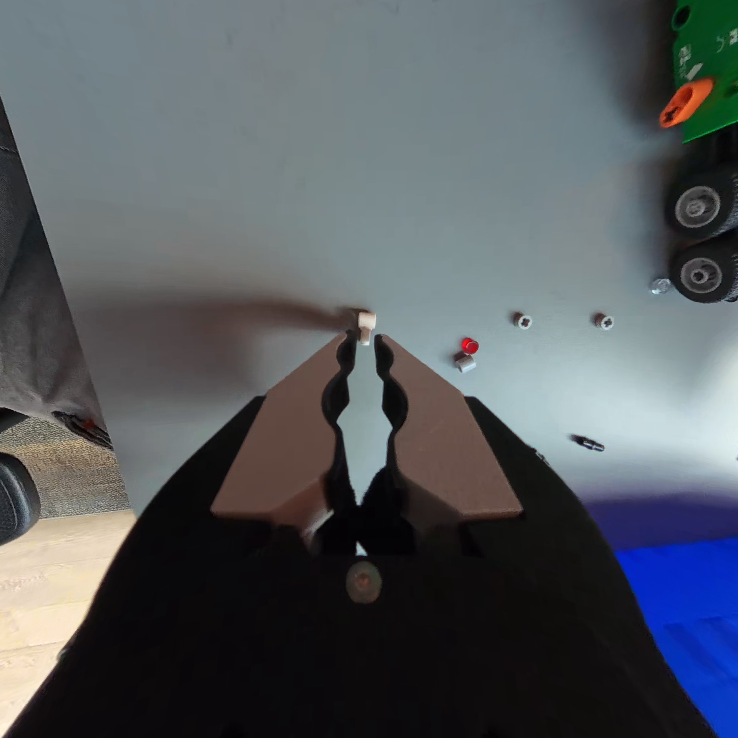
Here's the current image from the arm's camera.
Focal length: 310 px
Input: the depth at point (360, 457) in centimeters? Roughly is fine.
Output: ~18 cm
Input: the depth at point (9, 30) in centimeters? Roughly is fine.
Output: ~11 cm
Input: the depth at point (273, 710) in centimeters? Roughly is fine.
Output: ~4 cm
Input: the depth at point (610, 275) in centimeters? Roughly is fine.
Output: ~16 cm
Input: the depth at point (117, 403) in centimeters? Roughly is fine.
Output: ~15 cm
